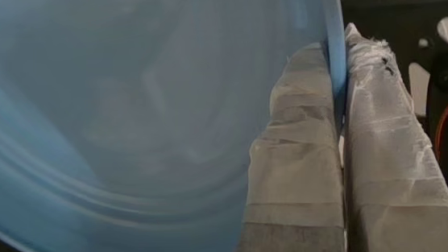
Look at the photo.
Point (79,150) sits 21.5 centimetres from the camera.
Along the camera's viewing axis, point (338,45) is 13.0 centimetres out.
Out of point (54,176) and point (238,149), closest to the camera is point (238,149).
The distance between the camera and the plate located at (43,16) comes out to 19.8 centimetres.
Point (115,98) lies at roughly 20.6 centimetres from the camera.
